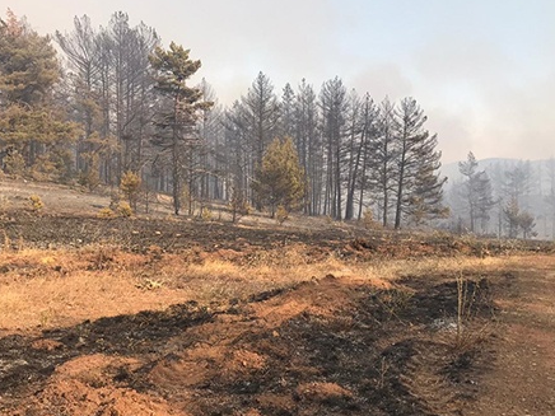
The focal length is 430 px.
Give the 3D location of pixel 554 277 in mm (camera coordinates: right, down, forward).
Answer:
(7356, 1858, 11225)

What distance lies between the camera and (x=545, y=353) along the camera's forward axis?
5404 millimetres

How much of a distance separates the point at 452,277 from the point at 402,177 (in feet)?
109

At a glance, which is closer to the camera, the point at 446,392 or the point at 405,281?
the point at 446,392

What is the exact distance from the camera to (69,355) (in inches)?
205

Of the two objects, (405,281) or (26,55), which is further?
(26,55)

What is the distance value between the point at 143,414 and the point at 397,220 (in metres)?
40.2

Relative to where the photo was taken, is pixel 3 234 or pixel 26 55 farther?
pixel 26 55

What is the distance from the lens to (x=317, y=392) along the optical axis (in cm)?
413

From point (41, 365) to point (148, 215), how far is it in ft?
73.4

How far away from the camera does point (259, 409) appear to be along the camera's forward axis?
12.4 feet

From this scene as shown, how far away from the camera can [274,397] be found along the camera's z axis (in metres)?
3.99

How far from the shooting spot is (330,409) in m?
3.84

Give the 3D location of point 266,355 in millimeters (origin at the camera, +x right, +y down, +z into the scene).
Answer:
(-124, 1755, 5143)

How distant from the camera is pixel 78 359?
16.2 ft

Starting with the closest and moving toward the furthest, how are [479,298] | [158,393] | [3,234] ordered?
[158,393] < [479,298] < [3,234]

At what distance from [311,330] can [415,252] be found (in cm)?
1206

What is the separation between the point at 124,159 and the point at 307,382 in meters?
42.8

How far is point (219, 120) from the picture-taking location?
58083mm

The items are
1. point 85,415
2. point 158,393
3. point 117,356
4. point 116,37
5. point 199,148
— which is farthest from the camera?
point 116,37

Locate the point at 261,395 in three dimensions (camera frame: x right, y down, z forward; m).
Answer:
(-0.15, 1.76, 4.08)

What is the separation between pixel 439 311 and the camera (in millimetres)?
7695

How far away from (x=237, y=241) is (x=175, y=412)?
550 inches
